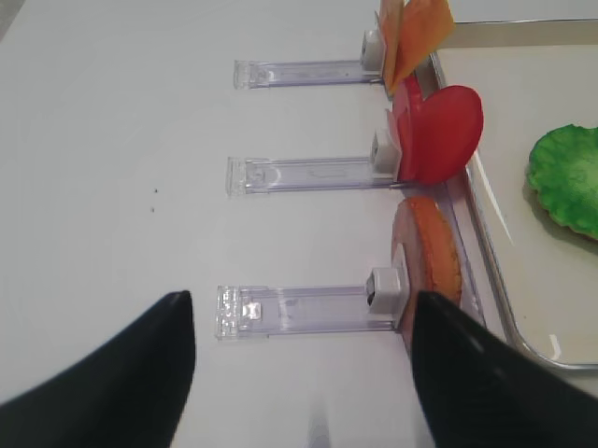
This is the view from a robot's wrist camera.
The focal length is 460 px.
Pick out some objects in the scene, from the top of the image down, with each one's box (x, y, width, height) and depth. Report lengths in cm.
1. orange toy cheese slice: [384, 0, 71, 96]; 41.7 cm
2. orange toy cheese slice: [379, 0, 25, 86]; 42.2 cm
3. white tray: [436, 21, 162, 348]; 46.3 cm
4. clear plastic rail: [234, 60, 147, 30]; 48.7 cm
5. red toy tomato slice: [392, 75, 30, 106]; 35.0 cm
6. red toy tomato slice: [412, 86, 72, 98]; 34.9 cm
7. green toy lettuce: [527, 124, 71, 115]; 37.4 cm
8. clear plastic rail: [226, 157, 174, 39]; 40.5 cm
9. clear plastic rail: [215, 286, 179, 54]; 32.8 cm

